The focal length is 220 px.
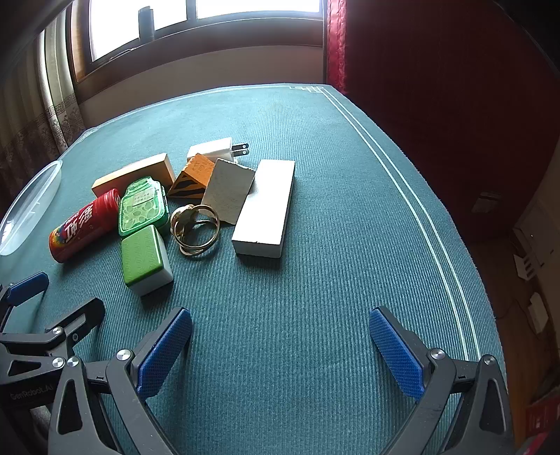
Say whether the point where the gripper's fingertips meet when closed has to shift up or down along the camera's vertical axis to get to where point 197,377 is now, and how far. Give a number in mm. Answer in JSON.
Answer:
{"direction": "down", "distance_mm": 33}

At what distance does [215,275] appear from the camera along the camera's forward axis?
5.02 inches

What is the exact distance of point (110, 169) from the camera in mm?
216

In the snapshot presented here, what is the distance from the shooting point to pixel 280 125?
0.257 meters

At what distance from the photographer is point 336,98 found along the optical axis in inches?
14.00

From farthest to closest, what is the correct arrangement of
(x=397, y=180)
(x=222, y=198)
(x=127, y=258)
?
(x=397, y=180)
(x=222, y=198)
(x=127, y=258)

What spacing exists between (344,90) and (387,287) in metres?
0.521

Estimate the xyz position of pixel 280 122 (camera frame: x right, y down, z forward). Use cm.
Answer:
(0.0, -17.1, 26.4)

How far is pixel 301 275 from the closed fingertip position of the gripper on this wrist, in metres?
0.022

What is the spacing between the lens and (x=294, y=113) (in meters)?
0.288

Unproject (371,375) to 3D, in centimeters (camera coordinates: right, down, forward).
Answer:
(4.7, 6.8, 9.1)

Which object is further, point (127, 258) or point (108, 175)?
point (108, 175)

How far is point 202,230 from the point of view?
0.487ft

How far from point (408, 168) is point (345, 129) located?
0.341 ft

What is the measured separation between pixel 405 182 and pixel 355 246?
110mm

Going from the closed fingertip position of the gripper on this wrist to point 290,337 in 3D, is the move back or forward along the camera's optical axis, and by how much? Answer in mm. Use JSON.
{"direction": "back", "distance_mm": 23}

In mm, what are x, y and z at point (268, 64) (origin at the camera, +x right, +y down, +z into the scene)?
(-41, -608, 529)

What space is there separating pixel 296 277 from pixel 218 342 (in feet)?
0.193

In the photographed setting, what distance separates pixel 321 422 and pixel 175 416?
0.247 ft

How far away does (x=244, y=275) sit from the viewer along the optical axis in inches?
5.03

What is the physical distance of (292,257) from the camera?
0.135 metres

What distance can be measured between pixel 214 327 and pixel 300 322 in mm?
48

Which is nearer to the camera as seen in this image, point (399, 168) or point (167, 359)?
point (167, 359)

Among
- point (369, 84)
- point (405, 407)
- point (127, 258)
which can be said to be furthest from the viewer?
point (369, 84)

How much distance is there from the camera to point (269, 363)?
0.322 ft

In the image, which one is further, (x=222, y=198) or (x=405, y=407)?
(x=222, y=198)

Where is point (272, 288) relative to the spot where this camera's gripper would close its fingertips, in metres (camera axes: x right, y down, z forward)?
(-0.006, -0.012, -0.006)
